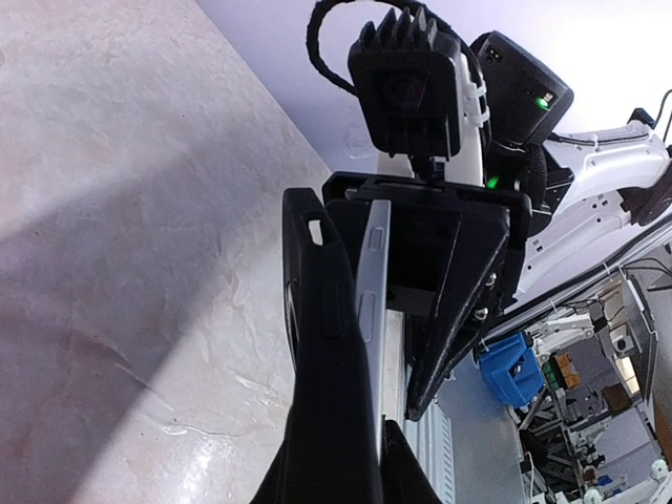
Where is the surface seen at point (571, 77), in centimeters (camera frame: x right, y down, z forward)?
(41.8, -31.3, 52.0)

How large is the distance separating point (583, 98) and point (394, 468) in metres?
0.714

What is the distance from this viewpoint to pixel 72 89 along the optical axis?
0.662ft

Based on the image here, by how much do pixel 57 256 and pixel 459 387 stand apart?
573 mm

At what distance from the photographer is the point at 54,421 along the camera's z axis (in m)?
0.111

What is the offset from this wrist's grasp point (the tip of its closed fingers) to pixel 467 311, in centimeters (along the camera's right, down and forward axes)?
(4.4, -3.0, 2.8)

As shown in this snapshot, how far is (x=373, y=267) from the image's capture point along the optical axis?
0.103 metres

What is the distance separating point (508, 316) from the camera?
75.3 cm

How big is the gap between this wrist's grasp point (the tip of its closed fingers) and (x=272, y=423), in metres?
0.143

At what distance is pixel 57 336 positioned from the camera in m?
0.131

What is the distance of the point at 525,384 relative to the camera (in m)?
0.772

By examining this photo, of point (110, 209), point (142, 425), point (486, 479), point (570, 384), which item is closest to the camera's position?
point (142, 425)

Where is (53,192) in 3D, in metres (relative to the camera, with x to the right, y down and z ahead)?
(-0.157, -0.033, 0.161)

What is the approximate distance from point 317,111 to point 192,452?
58.8cm

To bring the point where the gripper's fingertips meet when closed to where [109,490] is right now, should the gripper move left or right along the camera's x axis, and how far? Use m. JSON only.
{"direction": "left", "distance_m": 0.098}

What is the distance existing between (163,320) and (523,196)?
0.643 feet

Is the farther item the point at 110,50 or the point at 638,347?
the point at 638,347

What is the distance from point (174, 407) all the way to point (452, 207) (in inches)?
6.48

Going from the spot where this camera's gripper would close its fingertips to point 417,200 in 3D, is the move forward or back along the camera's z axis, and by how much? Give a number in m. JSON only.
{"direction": "forward", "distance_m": 0.059}

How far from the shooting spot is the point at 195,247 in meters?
0.245

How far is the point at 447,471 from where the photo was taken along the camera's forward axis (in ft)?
1.204

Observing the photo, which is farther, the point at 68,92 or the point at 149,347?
the point at 68,92

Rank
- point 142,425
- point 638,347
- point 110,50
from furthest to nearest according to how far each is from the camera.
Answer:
point 638,347, point 110,50, point 142,425

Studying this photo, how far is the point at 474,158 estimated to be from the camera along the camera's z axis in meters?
0.155

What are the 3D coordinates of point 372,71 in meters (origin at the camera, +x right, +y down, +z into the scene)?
(0.011, -0.058, 0.109)

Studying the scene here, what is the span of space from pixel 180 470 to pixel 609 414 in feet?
12.920

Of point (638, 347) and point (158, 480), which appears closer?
point (158, 480)
